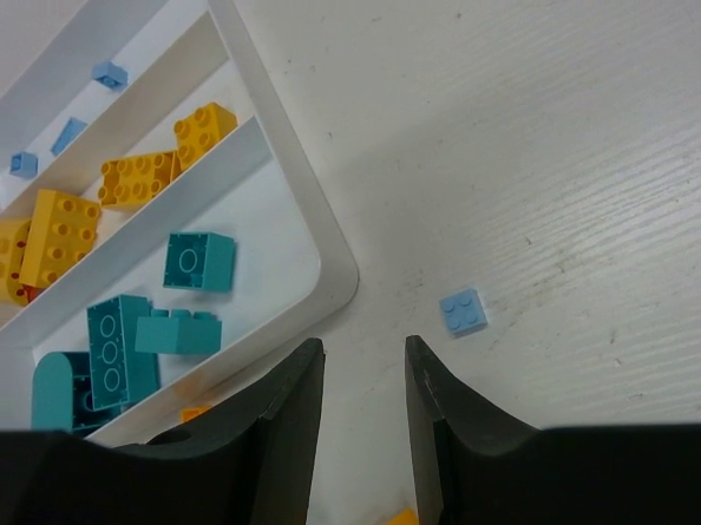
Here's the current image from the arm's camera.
> What is the separation between the fingertips and the small blue lego near x=111, y=76? Measure in meters. Answer in JSON.
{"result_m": 0.298}
> Looking at the image, does the tiny light blue brick near x=463, y=312 sit to the right of the end effector? Answer in JSON.
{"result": true}
> Where's the light blue lego near x=124, y=372 relative to the claw, left or right? Answer in JSON.
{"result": "left"}
